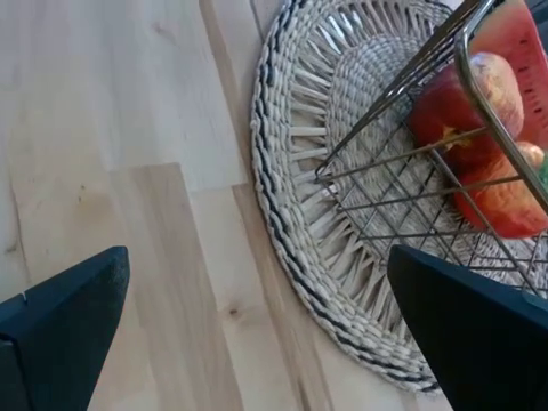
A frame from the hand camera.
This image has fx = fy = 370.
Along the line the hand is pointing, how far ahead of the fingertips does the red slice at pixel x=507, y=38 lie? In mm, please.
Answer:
Approx. 216 mm.
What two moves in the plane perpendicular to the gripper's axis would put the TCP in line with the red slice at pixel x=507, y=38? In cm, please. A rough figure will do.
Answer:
Move the gripper 20 cm to the right and 8 cm up.
